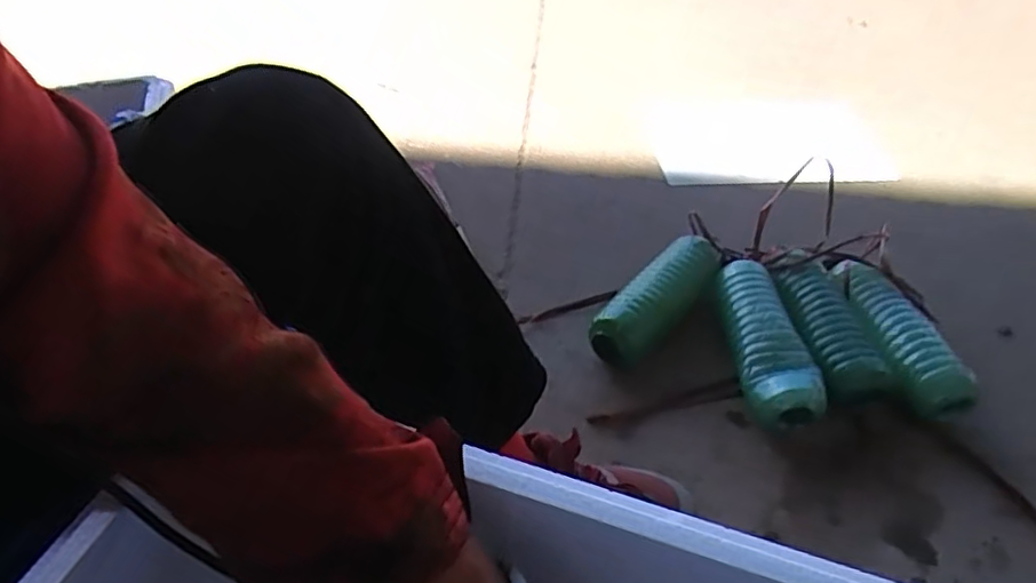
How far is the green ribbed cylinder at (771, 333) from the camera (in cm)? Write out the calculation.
Opposite edges: (746, 259), (792, 423)
True size: about 19.9 cm
Size in pixels = sqrt((792 - 746)^2 + (423 - 259)^2) = 170 px
Focal length: about 680 px
Depth = focal length * true size / size in pixels = 680 * 19.9 / 170 = 79.6 cm
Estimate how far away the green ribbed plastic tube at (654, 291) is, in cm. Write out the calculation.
Opposite edges: (597, 356), (711, 243)
True size: about 19.6 cm
Size in pixels = sqrt((711 - 597)^2 + (356 - 243)^2) = 161 px
Depth = focal length * true size / size in pixels = 680 * 19.6 / 161 = 82.8 cm
